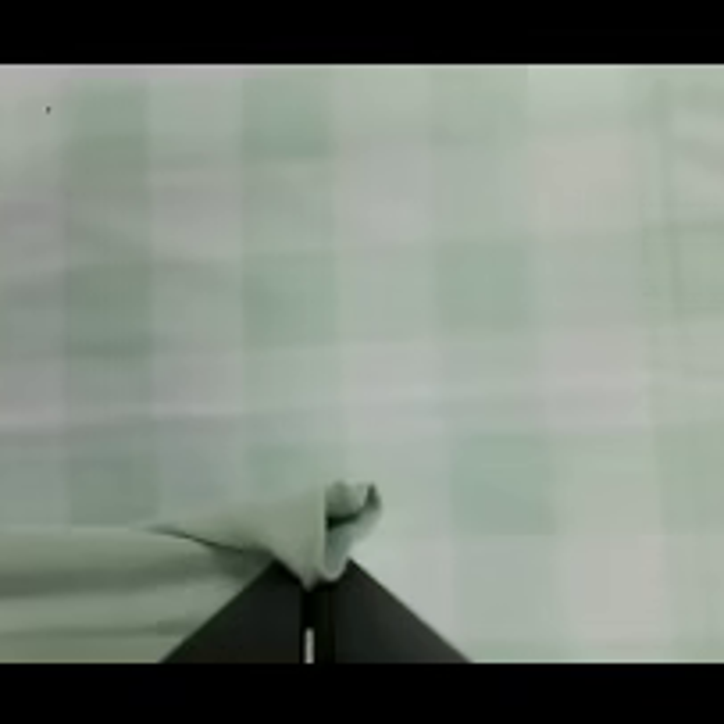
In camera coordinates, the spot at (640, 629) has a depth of 32 centimeters.
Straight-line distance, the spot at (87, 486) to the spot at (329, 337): 12 centimeters.
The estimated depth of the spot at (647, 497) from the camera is 33 centimeters.
